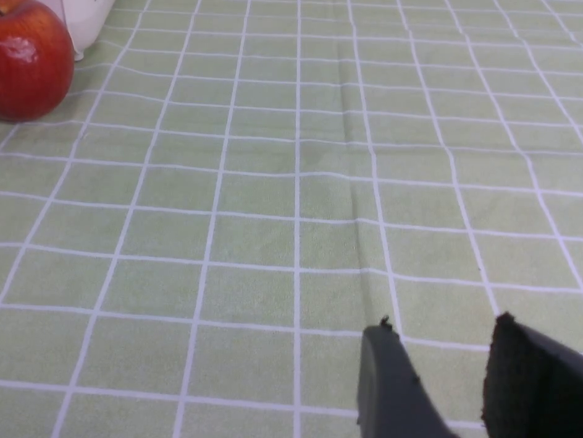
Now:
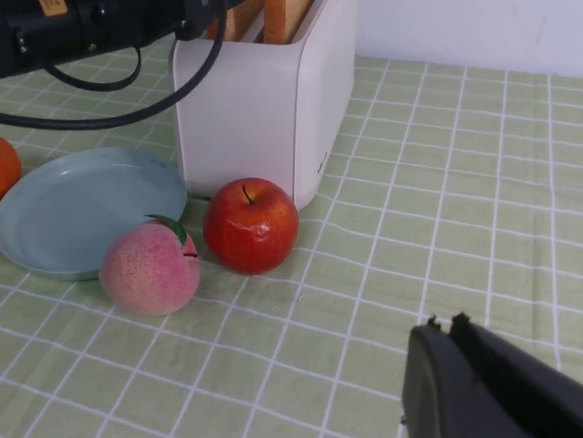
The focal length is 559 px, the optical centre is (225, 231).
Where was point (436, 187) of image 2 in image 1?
[236, 31]
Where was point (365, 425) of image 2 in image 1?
[168, 243]
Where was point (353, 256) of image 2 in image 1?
[149, 93]
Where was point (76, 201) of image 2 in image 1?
out of view
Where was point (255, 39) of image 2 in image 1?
out of view
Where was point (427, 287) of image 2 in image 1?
[232, 113]
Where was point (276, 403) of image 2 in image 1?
[55, 239]
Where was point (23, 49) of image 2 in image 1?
moved
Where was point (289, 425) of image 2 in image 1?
[72, 258]
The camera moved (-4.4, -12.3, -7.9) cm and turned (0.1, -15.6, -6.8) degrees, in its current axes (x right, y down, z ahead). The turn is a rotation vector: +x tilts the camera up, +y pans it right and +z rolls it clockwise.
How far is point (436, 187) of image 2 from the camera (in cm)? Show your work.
Match in image 1: (236, 31)
Lens distortion: small
With the camera's turn undone = (236, 31) rotated by (-0.1, 15.6, 6.8) degrees = (418, 34)
Shift in y = 34 - 187 = -153 px
Pixels from centre = 34 - 231 = -197 px
Depth = (focal length * move down - pixels from centre * move ahead) / shift = (559 * (-12.3) - (-197) * (-7.9)) / (-153) = (-6875.7 - 1556.3) / (-153) = -8432 / (-153) = 55.1 cm
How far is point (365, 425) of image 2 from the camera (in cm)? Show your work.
Match in image 1: (168, 243)
Lens distortion: small
With the camera's turn undone = (168, 243) rotated by (-0.1, 15.6, 6.8) degrees = (320, 246)
Shift in y = 246 - 425 = -179 px
Pixels from centre = 246 - 231 = 15 px
Depth = (focal length * move down - pixels from centre * move ahead) / shift = (559 * (-12.3) - 15 * (-7.9)) / (-179) = (-6875.7 - (-118.5)) / (-179) = -6757.2 / (-179) = 37.7 cm
